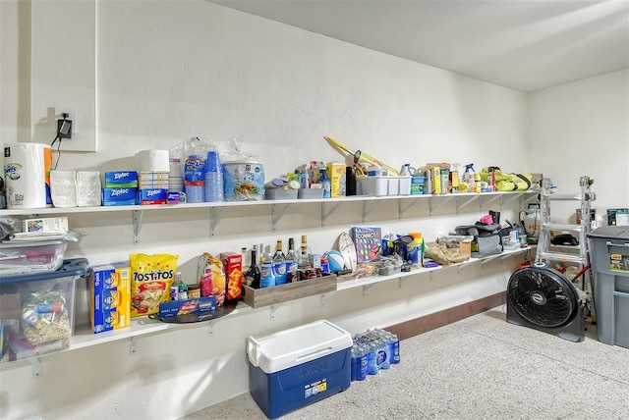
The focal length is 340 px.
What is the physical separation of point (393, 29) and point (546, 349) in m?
2.69

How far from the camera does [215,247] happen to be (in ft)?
6.72

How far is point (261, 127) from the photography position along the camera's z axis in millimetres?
2211

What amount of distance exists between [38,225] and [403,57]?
2764 mm

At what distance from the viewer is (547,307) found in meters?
2.91

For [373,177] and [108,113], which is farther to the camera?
[373,177]

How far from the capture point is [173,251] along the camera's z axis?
1918mm

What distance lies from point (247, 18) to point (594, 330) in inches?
146

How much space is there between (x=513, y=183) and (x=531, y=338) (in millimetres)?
1445

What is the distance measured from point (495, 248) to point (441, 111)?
1.38 m

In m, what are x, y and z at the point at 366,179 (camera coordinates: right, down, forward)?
(0.36, -0.22, 2.41)

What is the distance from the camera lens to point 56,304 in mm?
1413

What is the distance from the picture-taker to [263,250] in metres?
2.17

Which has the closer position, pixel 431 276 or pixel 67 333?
pixel 67 333

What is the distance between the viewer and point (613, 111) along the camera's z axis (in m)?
3.42

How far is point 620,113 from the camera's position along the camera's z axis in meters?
3.38

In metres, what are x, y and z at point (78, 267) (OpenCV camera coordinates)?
(-1.02, 0.25, 1.47)

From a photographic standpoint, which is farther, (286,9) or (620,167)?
(620,167)

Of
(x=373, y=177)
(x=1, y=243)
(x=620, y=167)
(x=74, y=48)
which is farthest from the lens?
(x=620, y=167)

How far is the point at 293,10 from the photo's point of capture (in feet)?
6.97

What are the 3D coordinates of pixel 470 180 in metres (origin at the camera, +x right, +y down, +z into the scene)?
(1.39, -0.27, 3.05)

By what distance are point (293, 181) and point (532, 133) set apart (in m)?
3.44

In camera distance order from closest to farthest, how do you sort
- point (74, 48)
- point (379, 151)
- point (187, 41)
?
point (74, 48), point (187, 41), point (379, 151)
